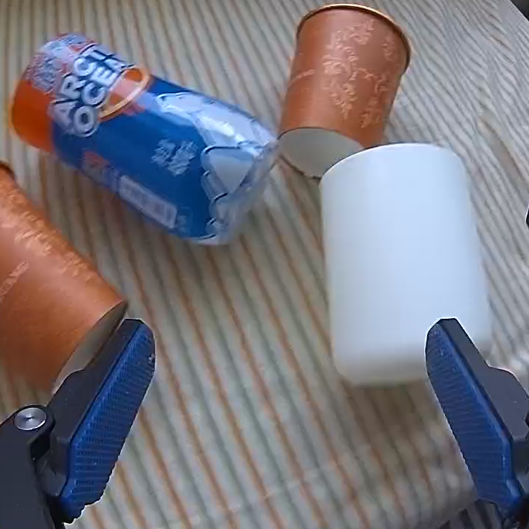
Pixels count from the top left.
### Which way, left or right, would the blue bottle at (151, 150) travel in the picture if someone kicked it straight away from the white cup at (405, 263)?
Left.

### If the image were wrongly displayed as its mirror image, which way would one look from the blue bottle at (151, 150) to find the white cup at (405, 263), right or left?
Left.

